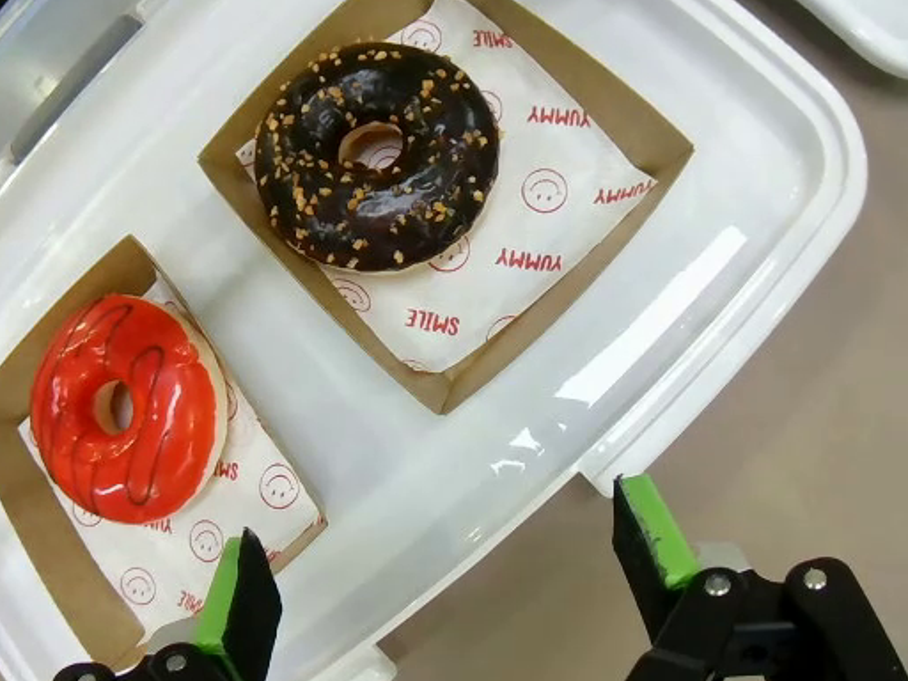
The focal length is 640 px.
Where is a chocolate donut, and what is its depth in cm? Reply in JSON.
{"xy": [344, 211], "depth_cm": 21.9}
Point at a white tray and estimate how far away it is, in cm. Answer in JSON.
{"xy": [422, 490], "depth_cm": 23.7}
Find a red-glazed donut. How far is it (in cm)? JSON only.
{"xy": [132, 476], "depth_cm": 23.3}
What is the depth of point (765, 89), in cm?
20.9
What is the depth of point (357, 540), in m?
0.24
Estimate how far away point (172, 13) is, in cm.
29.3
